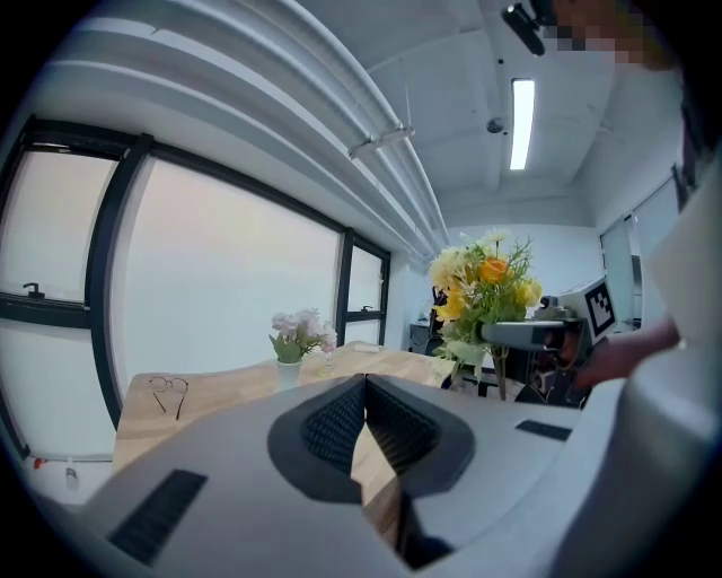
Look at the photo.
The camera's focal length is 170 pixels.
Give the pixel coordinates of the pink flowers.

[299, 331]

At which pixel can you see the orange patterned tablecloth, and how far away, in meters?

This photo doesn't show any orange patterned tablecloth.

